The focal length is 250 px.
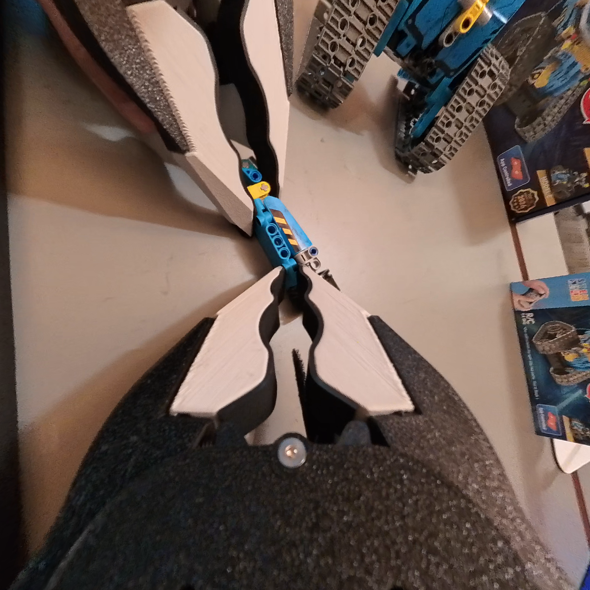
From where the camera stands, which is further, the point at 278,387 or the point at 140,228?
the point at 278,387

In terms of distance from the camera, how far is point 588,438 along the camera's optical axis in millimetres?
263

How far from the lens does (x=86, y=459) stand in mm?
54

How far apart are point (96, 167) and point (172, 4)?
0.081 meters

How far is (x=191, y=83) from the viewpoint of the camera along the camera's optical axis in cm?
9.4

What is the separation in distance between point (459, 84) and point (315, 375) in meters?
0.284

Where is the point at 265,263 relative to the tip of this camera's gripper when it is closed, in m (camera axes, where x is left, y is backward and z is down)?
(0.019, -0.017, -0.006)

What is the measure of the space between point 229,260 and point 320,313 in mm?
85

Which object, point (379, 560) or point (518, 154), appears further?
point (518, 154)

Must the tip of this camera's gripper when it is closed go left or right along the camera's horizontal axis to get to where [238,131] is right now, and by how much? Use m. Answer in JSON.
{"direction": "left", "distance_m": 0.033}

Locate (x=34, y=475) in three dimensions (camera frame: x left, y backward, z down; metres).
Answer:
(0.110, -0.104, 0.076)

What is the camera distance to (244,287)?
16.0 cm

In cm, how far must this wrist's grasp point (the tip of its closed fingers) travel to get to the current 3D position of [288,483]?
11.7

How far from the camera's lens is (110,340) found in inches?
4.85

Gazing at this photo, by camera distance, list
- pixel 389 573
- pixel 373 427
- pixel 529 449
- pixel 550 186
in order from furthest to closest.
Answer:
pixel 550 186 > pixel 529 449 > pixel 373 427 > pixel 389 573

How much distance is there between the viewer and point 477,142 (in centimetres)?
34.5

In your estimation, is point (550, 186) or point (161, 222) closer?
point (161, 222)

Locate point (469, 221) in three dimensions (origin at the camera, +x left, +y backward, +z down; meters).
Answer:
(-0.212, -0.302, -0.089)

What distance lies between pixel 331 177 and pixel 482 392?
267 millimetres

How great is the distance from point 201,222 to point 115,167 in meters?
0.051

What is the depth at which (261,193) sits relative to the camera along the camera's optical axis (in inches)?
5.85

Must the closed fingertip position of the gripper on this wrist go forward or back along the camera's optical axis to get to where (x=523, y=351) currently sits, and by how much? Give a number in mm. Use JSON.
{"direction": "forward", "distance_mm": 156}

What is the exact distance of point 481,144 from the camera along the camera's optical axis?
0.350 metres

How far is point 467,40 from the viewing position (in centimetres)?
17.3

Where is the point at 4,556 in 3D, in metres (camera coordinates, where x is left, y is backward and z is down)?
(0.107, -0.091, 0.096)

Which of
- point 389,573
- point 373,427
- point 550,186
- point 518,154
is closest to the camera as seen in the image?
point 389,573

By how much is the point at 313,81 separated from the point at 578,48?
32.1 cm
